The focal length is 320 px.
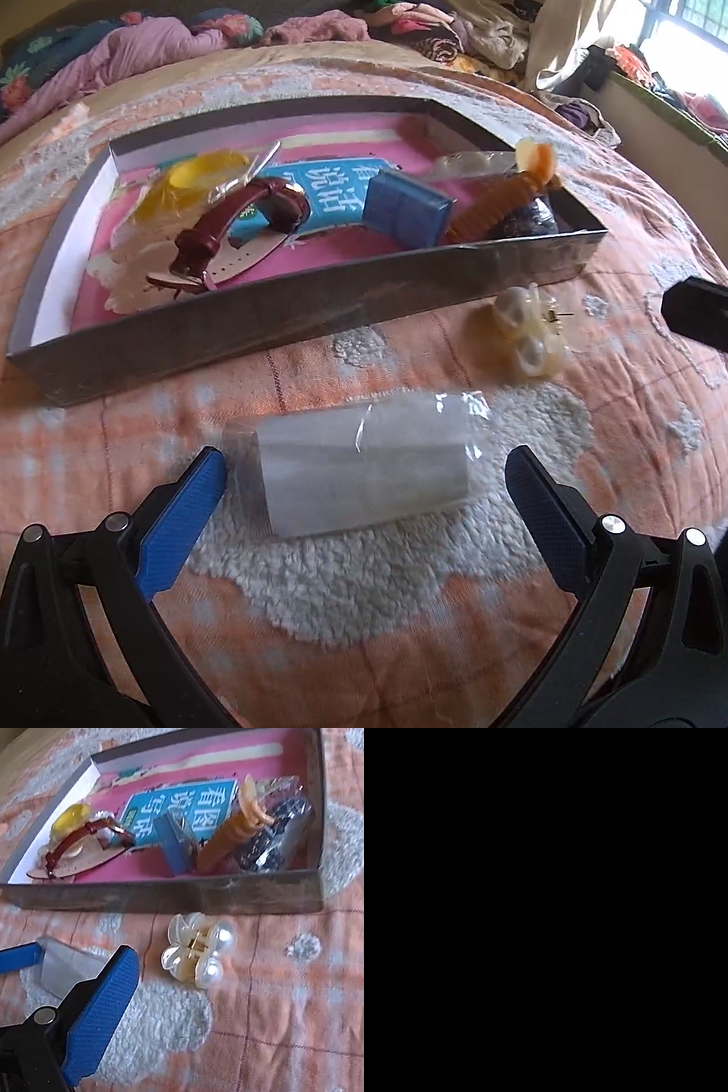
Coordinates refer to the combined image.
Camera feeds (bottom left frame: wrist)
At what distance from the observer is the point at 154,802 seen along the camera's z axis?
12.09 inches

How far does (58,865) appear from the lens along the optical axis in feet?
0.844

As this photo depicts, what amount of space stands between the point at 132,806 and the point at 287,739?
0.595 ft

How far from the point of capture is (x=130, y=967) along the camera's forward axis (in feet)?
0.378

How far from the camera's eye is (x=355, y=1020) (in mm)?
133

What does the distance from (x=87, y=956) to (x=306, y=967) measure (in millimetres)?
151

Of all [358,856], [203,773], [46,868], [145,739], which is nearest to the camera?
[358,856]

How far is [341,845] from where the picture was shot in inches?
7.45

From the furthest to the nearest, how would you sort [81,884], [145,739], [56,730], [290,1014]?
1. [56,730]
2. [145,739]
3. [81,884]
4. [290,1014]

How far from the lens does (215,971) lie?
0.177 metres

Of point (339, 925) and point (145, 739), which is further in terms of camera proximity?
point (145, 739)

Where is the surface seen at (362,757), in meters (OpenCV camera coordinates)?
(0.163, -0.141, 0.231)

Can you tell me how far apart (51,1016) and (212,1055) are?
108mm

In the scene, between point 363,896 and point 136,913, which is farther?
point 136,913

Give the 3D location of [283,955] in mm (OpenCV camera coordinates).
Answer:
(56, 27, 172)

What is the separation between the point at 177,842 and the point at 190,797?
94 millimetres

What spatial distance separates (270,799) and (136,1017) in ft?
0.547

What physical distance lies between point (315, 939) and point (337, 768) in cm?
17.1

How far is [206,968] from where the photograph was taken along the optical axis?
17.1cm

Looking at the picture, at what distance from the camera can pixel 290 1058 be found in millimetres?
140

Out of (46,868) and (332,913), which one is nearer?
(332,913)

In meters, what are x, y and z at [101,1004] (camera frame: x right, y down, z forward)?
(-0.026, 0.029, 0.093)

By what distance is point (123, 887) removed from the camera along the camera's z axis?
0.204 m
